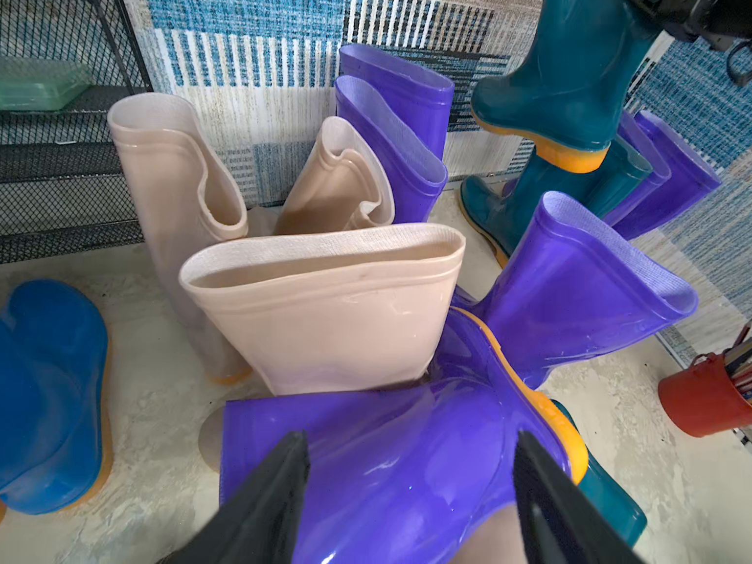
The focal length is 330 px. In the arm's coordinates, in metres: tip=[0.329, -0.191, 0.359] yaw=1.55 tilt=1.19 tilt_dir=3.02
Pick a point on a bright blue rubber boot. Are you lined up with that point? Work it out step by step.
Bright blue rubber boot: at (34, 440)
Spot straight below the gripper: (362, 501)
Offset right in the picture ≈ -0.222 m
Offset up in the picture ≈ 0.037 m
Picture right, in the arm's axes = (cos(yaw), sin(yaw)) = (cos(1.55), sin(1.55)) = (0.021, 1.000)
Picture up, in the arm's axes = (-sin(yaw), cos(yaw)) = (-1.000, 0.021)
Move = offset right × picture right + offset up × picture up = -0.222 × (0.021, 1.000) + 0.037 × (-1.000, 0.021) = (-0.042, -0.221) m
New position = tip + move = (0.329, -0.191) + (-0.042, -0.221) = (0.287, -0.412) m
Length of the move = √((-0.042)² + (-0.221)²) = 0.225 m
Lined up (within 0.02 m)? 0.225 ≥ 0.02, so no
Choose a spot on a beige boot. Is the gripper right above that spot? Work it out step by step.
Beige boot: at (328, 308)
Spot straight below the gripper: (362, 501)
Offset right in the picture ≈ -0.034 m
Offset up in the picture ≈ 0.088 m
Picture right, in the arm's axes = (cos(yaw), sin(yaw)) = (cos(1.55), sin(1.55)) = (0.021, 1.000)
Picture up, in the arm's axes = (-sin(yaw), cos(yaw)) = (-1.000, 0.021)
Move = offset right × picture right + offset up × picture up = -0.034 × (0.021, 1.000) + 0.088 × (-1.000, 0.021) = (-0.089, -0.032) m
New position = tip + move = (0.329, -0.191) + (-0.089, -0.032) = (0.240, -0.223) m
Length of the move = √((-0.089)² + (-0.032)²) = 0.095 m
Lined up (within 0.02 m)? 0.095 ≥ 0.02, so no
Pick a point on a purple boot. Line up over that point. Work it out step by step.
Purple boot: at (580, 296)
Spot straight below the gripper: (362, 501)
Offset right in the picture ≈ 0.209 m
Offset up in the picture ≈ 0.171 m
Picture right, in the arm's axes = (cos(yaw), sin(yaw)) = (cos(1.55), sin(1.55)) = (0.021, 1.000)
Picture up, in the arm's axes = (-sin(yaw), cos(yaw)) = (-1.000, 0.021)
Move = offset right × picture right + offset up × picture up = 0.209 × (0.021, 1.000) + 0.171 × (-1.000, 0.021) = (-0.167, 0.213) m
New position = tip + move = (0.329, -0.191) + (-0.167, 0.213) = (0.162, 0.022) m
Length of the move = √((-0.167)² + 0.213²) = 0.271 m
Lined up before moving (within 0.02 m)? 0.271 ≥ 0.02, so no
